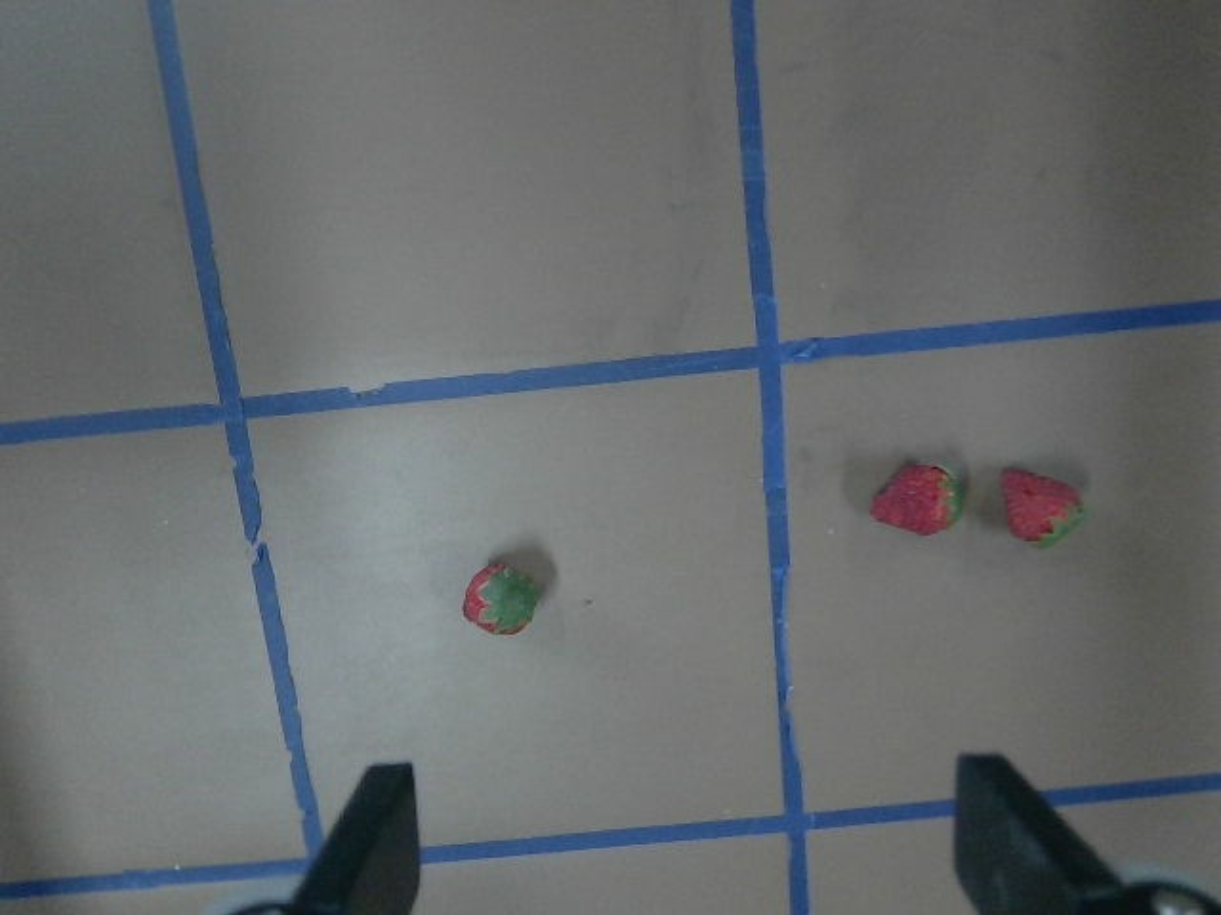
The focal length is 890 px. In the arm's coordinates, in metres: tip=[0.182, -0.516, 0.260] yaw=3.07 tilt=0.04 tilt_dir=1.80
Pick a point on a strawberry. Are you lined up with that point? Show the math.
Strawberry: at (922, 496)
Where the gripper would land: (638, 507)
Offset right in the image ~ 0.124 m
Offset up in the image ~ 0.007 m
Image right, in the arm's axes = (cos(yaw), sin(yaw)) = (cos(3.07), sin(3.07)) = (-0.997, 0.072)
Image up, in the arm's axes = (-sin(yaw), cos(yaw)) = (-0.072, -0.997)
Move = offset right * image right + offset up * image up = 0.124 * (-0.997, 0.072) + 0.007 * (-0.072, -0.997) = (-0.124, 0.002) m
Goal = tip + move = (0.182, -0.516) + (-0.124, 0.002) = (0.058, -0.514) m
Distance to move = sqrt((-0.124)**2 + 0.002**2) = 0.124 m
Lined up (within 0.02 m)? 0.124 >= 0.02, so no
